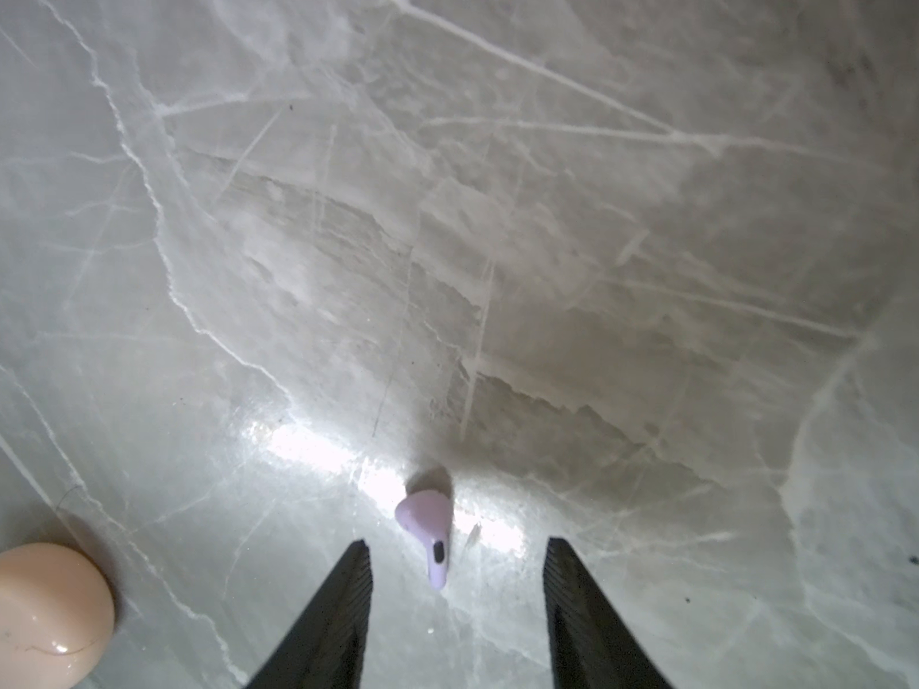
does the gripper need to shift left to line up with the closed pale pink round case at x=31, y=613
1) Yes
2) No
1
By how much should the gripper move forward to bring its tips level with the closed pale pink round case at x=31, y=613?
0.4 inches
